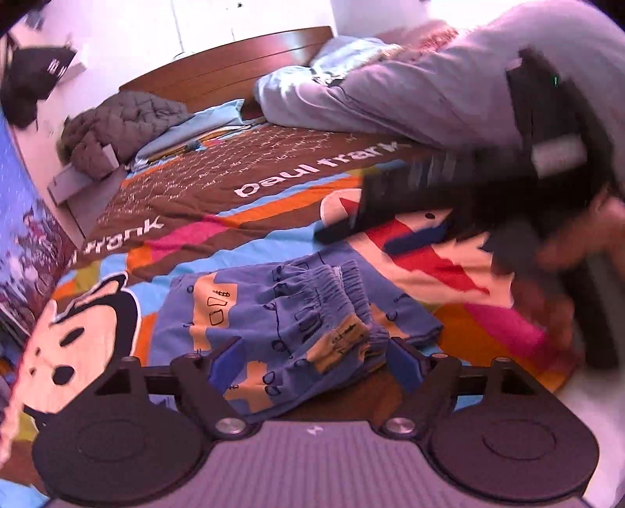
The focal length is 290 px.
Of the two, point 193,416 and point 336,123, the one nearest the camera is point 193,416.
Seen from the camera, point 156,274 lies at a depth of thirty-eight centimetres.
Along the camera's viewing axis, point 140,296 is thirty-four centimetres out.
